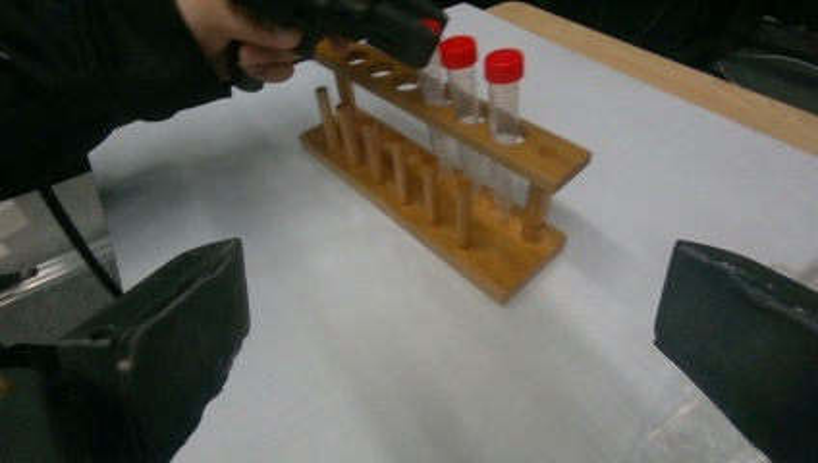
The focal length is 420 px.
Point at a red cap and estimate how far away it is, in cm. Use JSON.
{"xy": [504, 60], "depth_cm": 21.5}
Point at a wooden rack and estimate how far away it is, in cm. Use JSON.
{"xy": [498, 245], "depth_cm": 28.2}
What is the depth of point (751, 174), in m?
0.328
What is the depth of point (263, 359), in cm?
25.6
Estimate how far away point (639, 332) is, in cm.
25.0
